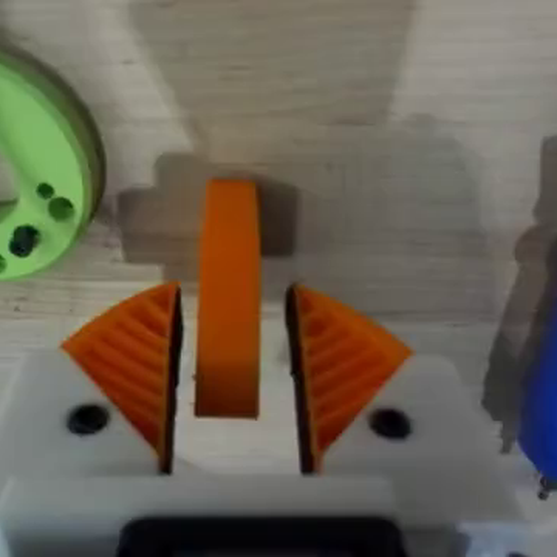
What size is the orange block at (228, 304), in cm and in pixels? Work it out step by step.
Real size ~ 8.6 cm
Edge pixels: (226, 416), (232, 179)
Apparent size = sqrt((232 - 226)**2 + (416 - 179)**2) = 237 px
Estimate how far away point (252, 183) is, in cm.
22.2
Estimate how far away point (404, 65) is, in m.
0.199
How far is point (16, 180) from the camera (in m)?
0.221
